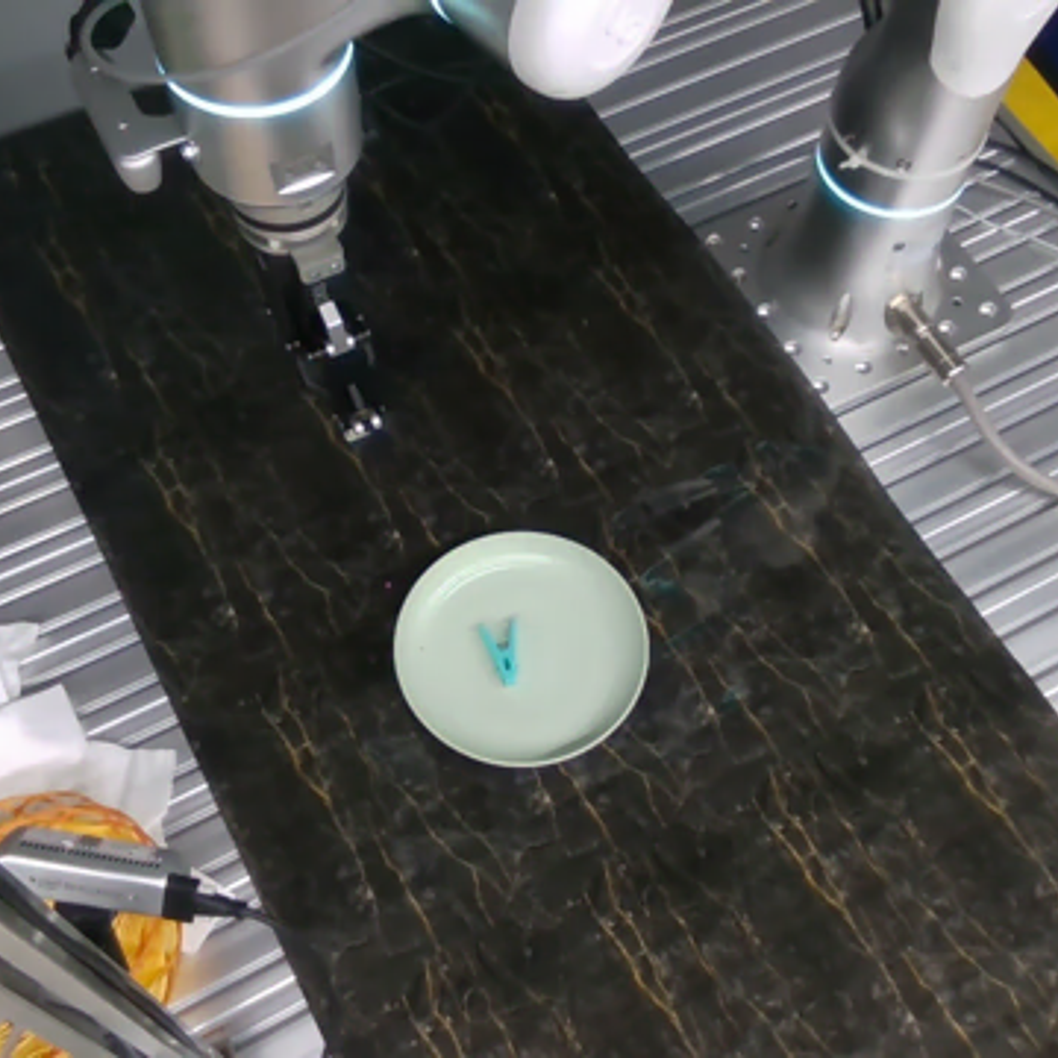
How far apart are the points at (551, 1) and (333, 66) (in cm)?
13.6
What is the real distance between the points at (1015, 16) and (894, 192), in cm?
17.8
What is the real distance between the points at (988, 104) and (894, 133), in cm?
6.9
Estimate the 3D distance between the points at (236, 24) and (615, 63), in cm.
18.0
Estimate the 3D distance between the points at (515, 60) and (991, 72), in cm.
46.7
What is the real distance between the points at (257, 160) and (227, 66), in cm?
6.5
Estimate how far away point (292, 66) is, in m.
0.662
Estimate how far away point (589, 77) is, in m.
0.651
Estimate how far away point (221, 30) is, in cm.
63.2
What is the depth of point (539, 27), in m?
0.614
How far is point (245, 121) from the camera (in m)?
0.691
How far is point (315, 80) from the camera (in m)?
0.680
